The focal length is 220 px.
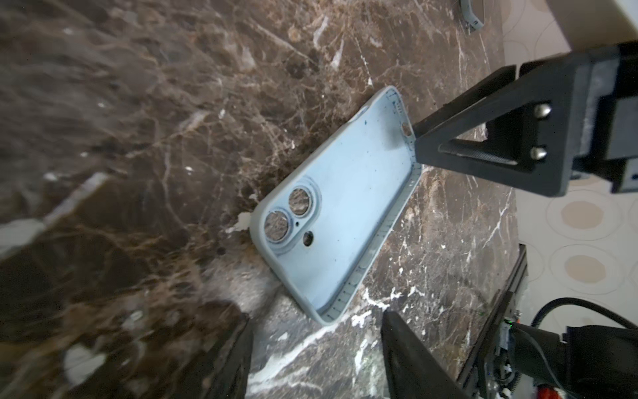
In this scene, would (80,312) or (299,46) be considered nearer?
(80,312)

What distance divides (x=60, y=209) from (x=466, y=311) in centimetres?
35.4

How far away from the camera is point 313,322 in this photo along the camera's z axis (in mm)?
122

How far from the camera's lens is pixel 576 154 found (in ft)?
0.381

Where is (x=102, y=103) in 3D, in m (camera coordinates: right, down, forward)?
(-0.068, -0.029, 0.071)

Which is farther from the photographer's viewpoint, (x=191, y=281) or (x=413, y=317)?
(x=413, y=317)

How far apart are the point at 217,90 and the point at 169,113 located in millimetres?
21

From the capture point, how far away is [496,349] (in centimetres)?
31.6

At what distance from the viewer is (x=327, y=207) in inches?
5.10

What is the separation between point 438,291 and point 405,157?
0.134m

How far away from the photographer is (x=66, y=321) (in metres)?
0.065

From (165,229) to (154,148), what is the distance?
0.027 metres

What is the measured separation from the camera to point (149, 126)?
7.9 cm

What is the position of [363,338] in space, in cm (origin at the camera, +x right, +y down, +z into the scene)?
(3.2, 8.7, 14.9)

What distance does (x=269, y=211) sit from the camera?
10.7 cm

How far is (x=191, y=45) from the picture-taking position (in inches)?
3.49

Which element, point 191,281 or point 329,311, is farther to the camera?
point 329,311
